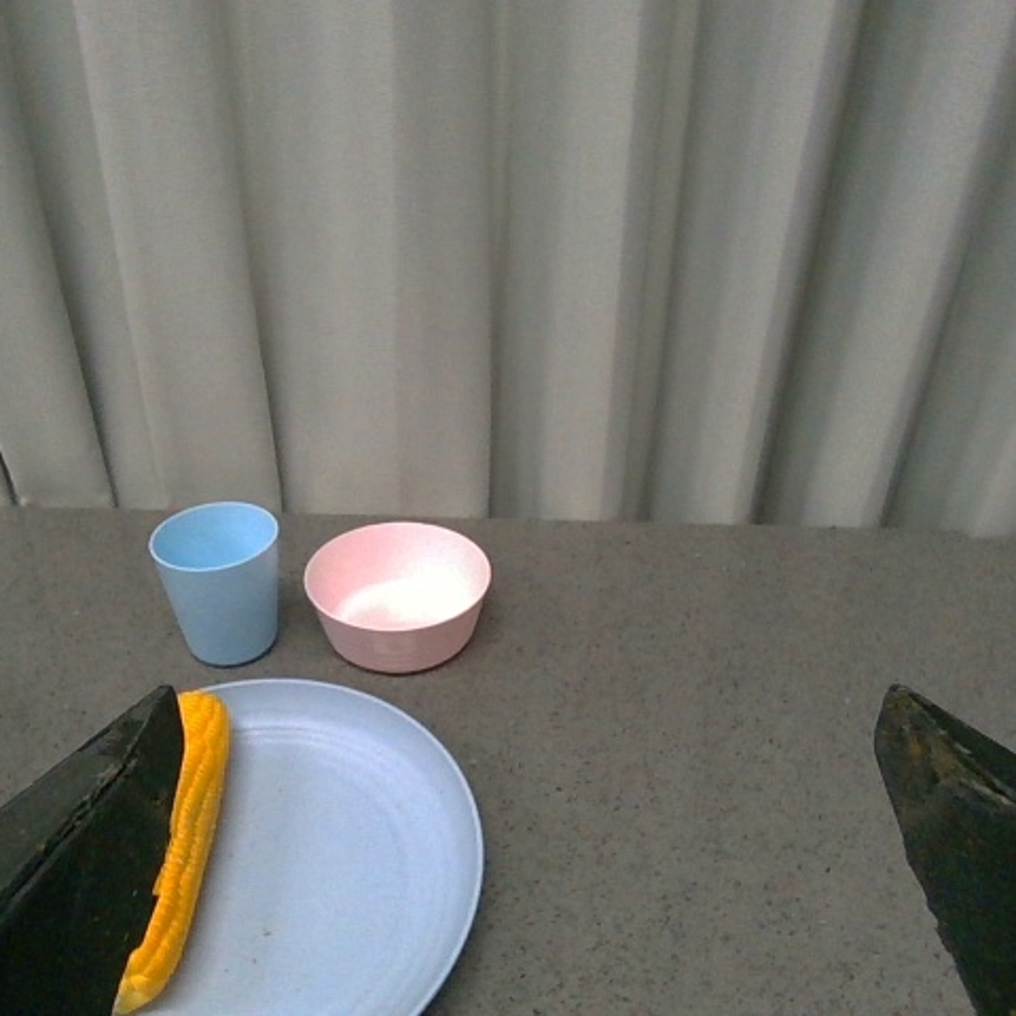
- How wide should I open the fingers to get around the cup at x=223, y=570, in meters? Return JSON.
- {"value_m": 0.066}
